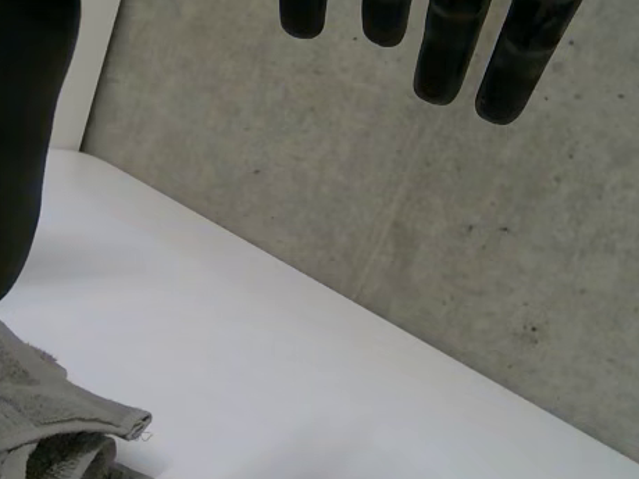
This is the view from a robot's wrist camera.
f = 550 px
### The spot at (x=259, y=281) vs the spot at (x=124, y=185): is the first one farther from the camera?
no

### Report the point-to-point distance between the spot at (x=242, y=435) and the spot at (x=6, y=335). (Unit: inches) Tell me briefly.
From the spot at (x=242, y=435) to the spot at (x=6, y=335) it is 6.5 inches.

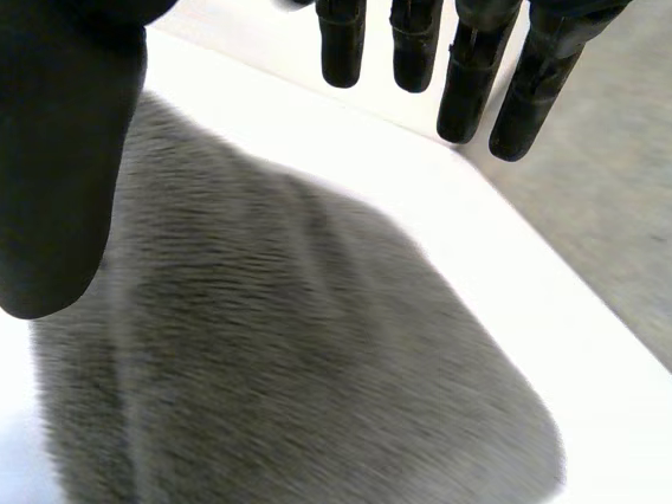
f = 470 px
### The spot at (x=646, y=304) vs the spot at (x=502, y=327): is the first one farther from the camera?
yes

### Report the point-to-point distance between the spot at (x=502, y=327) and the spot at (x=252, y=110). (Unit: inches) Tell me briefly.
From the spot at (x=502, y=327) to the spot at (x=252, y=110) it is 13.3 inches.

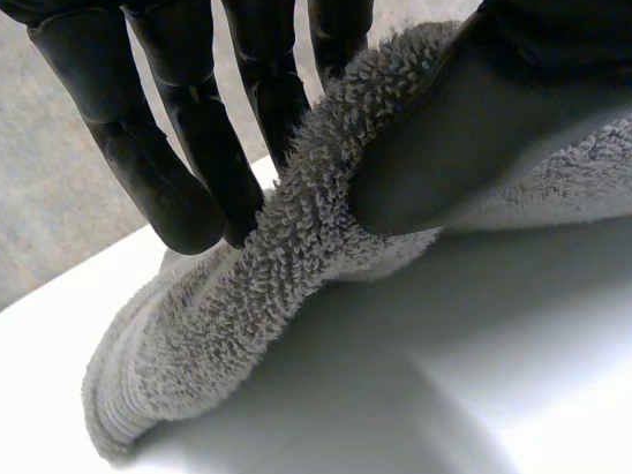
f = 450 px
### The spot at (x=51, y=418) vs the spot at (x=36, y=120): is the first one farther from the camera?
no

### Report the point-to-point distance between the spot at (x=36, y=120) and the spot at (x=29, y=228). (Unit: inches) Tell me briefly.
From the spot at (x=36, y=120) to the spot at (x=29, y=228) it is 5.8 inches.

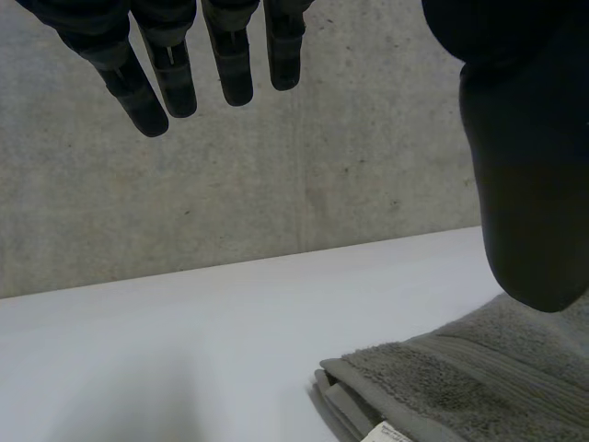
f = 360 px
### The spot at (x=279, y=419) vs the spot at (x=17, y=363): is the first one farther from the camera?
no

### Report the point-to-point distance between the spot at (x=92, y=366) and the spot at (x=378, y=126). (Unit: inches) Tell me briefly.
From the spot at (x=92, y=366) to the spot at (x=378, y=126) it is 24.6 inches.

